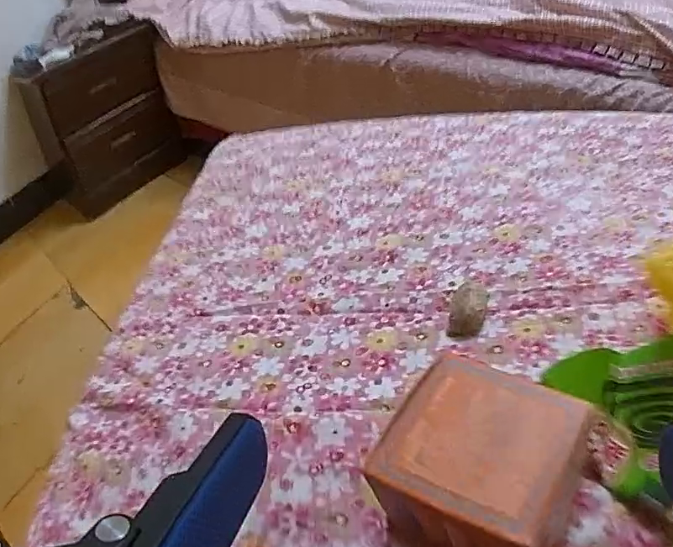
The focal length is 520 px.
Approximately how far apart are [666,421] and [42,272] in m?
1.636

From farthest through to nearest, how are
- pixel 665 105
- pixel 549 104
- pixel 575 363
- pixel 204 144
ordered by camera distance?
pixel 204 144
pixel 549 104
pixel 665 105
pixel 575 363

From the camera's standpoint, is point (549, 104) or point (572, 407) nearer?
point (572, 407)

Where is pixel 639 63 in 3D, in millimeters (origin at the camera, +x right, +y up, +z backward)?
(459, 340, -662)

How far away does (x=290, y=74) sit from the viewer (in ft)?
3.698

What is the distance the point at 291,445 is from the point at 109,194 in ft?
5.242

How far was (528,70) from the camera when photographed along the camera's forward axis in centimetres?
77.2

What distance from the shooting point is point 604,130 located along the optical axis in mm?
317

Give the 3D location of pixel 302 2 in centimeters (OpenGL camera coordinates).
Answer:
(-11.8, 66.8, -117.2)

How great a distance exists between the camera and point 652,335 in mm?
180

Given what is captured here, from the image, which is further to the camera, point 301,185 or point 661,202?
point 301,185

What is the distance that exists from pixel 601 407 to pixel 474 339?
62 millimetres

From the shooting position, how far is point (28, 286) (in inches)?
53.98

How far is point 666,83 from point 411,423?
30.33 inches

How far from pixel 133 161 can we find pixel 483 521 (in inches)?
66.58

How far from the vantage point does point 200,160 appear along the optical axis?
5.555 ft

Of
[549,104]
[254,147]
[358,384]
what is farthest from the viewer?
[549,104]

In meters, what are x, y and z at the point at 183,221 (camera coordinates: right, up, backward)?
(-0.099, 0.032, -0.319)

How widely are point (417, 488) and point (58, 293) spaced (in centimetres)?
144.1

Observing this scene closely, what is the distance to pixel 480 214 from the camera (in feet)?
0.876

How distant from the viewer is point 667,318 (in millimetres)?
184

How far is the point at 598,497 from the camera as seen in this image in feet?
0.453

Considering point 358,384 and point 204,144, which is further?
point 204,144
